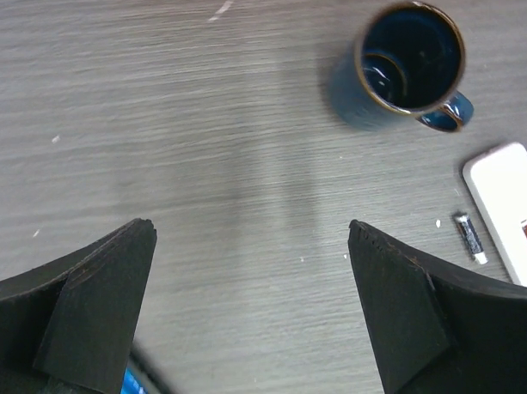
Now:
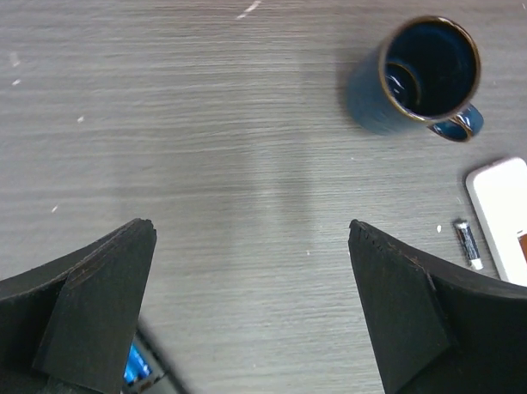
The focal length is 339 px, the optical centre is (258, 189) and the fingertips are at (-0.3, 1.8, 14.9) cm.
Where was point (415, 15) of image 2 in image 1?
[393, 1]
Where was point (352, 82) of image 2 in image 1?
[333, 78]
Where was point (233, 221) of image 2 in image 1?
[222, 231]
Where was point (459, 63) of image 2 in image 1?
[443, 48]
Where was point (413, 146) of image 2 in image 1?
[404, 139]
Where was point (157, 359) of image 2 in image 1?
[152, 380]
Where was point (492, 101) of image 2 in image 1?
[484, 86]
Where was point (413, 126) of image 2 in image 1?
[399, 119]
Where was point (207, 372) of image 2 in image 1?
[206, 390]
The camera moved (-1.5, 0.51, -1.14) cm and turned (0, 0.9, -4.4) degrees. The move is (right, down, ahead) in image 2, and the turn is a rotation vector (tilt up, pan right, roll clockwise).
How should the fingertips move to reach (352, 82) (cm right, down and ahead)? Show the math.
Match in image 1: (333, 78)
Lens distortion: small
Without the rotation = (333, 78) rotated by (0, -0.9, 4.4) degrees = (336, 84)
Parallax in x = 336 − 352 = -16 px
Pixels from centre = 336 − 258 = 78 px
Depth = (focal length × move right − pixels from centre × move ahead) / parallax = (339 × (-1.5) − 78 × (-1.14)) / (-16) = (-508.5 − (-88.92)) / (-16) = -419.58 / (-16) = 26.2 cm
Right of the camera = (x − centre x) × depth / focal length = (352 − 258) × 26.2 / 339 = 7.3 cm
Down from the camera = (y − centre y) × depth / focal length = (82 − 189) × 26.2 / 339 = -8.3 cm
From the fingertips = (right, down, depth) − fingertips = (7.3, -8.3, 26.2) − (-0.3, 1.8, 14.9) = (7.6, -10.1, 11.3) cm
Would closing now pinch that exact spot? no
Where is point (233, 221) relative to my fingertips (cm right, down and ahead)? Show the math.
Match in image 1: (222, 231)
Lens distortion: small
Without the rotation = (222, 231) rotated by (0, -0.9, 4.4) degrees = (213, 228)
Parallax in x = 213 − 233 = -20 px
Pixels from centre = 213 − 258 = -45 px
Depth = (focal length × move right − pixels from centre × move ahead) / parallax = (339 × (-1.5) − (-45) × (-1.14)) / (-20) = (-508.5 − 51.3) / (-20) = -559.8 / (-20) = 28.0 cm
Right of the camera = (x − centre x) × depth / focal length = (233 − 258) × 28.0 / 339 = -2.1 cm
Down from the camera = (y − centre y) × depth / focal length = (221 − 189) × 28.0 / 339 = 2.6 cm
From the fingertips = (right, down, depth) − fingertips = (-2.1, 2.6, 28.0) − (-0.3, 1.8, 14.9) = (-1.8, 0.8, 13.1) cm
Would closing now pinch that exact spot? no
